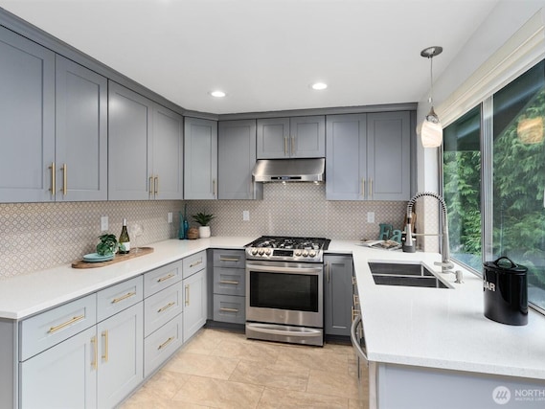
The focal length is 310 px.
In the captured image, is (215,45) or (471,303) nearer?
(471,303)

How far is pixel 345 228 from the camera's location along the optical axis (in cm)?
351

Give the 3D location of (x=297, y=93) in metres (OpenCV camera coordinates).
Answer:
(0.22, -0.99, 2.77)

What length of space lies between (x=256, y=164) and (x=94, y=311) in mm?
2146

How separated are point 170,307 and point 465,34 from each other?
9.07 feet

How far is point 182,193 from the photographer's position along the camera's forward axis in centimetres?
333

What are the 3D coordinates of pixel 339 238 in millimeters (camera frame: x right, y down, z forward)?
(763, 394, 3518)

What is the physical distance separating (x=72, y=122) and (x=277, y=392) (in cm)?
228

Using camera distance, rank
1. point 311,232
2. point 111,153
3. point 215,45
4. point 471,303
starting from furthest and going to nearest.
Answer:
point 311,232 > point 111,153 > point 215,45 > point 471,303

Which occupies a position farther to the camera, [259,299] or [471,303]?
[259,299]

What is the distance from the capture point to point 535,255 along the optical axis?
4.61 ft

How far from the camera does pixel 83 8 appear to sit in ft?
5.00

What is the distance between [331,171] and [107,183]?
6.87 ft

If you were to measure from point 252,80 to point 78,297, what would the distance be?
1912mm

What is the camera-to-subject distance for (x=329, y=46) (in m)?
1.89

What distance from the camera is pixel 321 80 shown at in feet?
8.05

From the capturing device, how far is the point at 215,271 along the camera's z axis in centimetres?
318

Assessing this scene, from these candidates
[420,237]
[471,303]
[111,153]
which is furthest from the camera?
[420,237]

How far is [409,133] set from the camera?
310 centimetres

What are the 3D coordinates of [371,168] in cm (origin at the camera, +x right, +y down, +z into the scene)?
(102, -37, 319)

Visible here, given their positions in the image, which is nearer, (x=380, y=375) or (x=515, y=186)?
(x=380, y=375)

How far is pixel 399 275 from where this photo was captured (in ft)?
7.53

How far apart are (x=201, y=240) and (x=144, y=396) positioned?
63.9 inches
